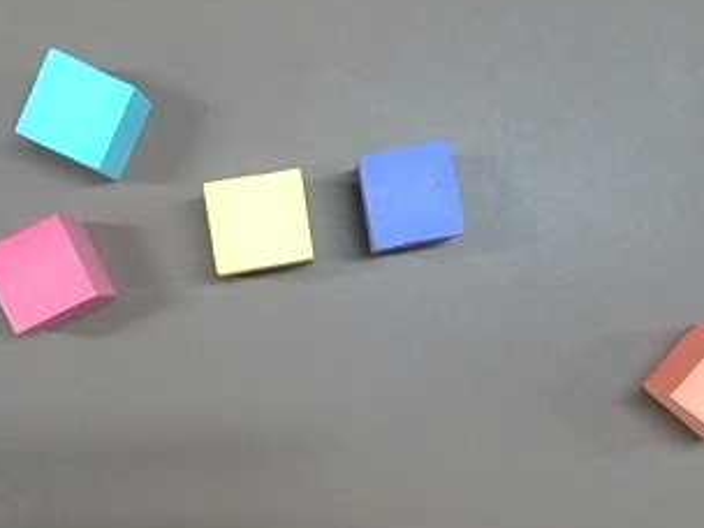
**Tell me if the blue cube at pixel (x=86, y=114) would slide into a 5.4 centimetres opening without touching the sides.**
nope

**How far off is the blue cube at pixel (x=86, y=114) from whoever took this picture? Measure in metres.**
0.572 metres

